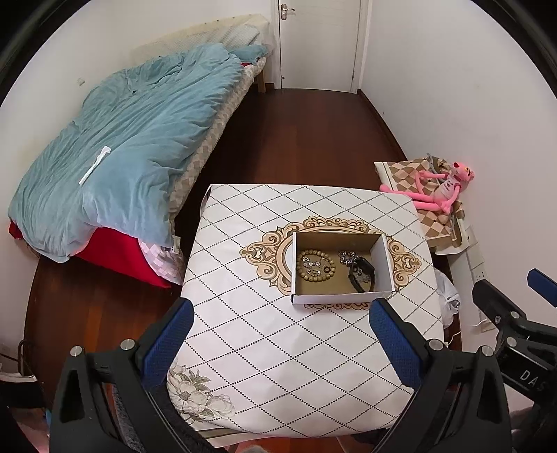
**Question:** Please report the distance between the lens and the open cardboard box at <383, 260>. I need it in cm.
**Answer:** ~37.4cm

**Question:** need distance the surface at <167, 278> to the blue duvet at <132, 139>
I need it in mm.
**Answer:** ~432mm

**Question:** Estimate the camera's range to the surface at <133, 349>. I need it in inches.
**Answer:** ~2.4in

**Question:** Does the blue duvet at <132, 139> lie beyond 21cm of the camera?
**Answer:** yes

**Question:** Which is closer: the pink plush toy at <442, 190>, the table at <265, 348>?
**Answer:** the table

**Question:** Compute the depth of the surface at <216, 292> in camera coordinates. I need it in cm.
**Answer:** ~41.0cm

